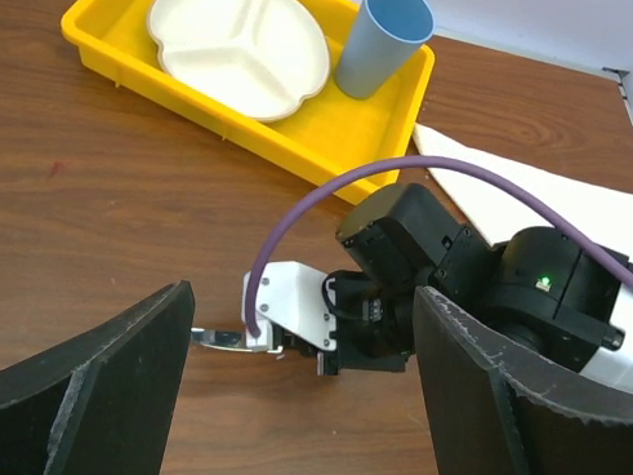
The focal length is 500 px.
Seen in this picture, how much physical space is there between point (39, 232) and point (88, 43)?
186 millimetres

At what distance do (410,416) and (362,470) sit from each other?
0.244ft

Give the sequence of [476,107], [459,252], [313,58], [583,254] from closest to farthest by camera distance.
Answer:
[583,254] < [459,252] < [313,58] < [476,107]

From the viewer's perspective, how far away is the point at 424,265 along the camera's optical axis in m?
0.316

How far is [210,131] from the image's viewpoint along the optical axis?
56.0 cm

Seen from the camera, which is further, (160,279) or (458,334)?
(160,279)

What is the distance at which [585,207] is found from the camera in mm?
725

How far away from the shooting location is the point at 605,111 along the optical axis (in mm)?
831

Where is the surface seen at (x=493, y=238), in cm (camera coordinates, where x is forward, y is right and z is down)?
(64.0, 22.7, 0.1)

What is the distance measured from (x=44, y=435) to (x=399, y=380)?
493 millimetres

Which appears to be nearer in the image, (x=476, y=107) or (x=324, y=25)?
(x=324, y=25)

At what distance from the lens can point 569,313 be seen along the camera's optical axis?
0.264m

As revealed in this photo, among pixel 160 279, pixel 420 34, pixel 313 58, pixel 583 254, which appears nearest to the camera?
pixel 583 254

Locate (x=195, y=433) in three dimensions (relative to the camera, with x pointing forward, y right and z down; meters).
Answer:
(0.453, -0.107, 0.172)

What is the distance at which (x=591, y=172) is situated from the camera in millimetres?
760

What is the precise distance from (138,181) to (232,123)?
11.3 centimetres

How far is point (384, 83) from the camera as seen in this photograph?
626mm

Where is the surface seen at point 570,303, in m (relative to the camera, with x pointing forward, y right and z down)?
(0.268, 0.137, 0.036)

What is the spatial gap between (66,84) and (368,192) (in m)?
0.336

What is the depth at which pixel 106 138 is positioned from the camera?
0.517 meters

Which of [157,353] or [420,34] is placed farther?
[420,34]

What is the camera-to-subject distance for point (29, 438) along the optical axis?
0.226 feet

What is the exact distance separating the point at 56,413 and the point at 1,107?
20.45 inches
